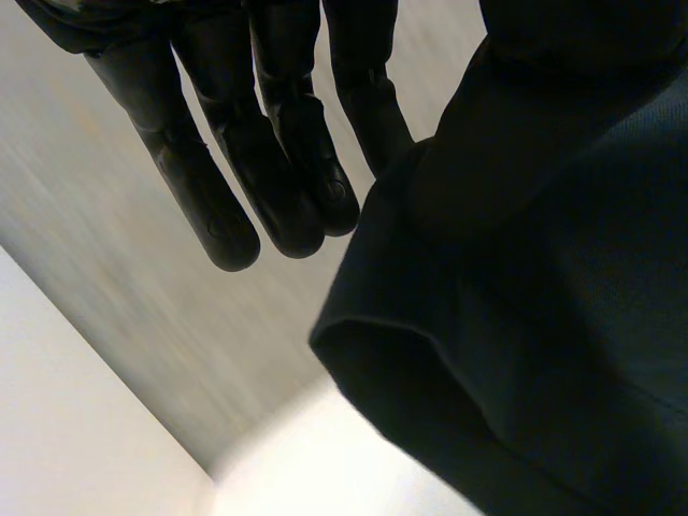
Measured in 3D, the distance from the point at column 286, row 496 to the point at column 108, row 139 is 59.5 cm.
Of the point at column 151, row 404 and the point at column 286, row 496, the one in front from the camera's view is the point at column 286, row 496.
Between the point at column 460, row 61 and the point at column 312, row 420, the greater distance from the camera belongs to the point at column 460, row 61.
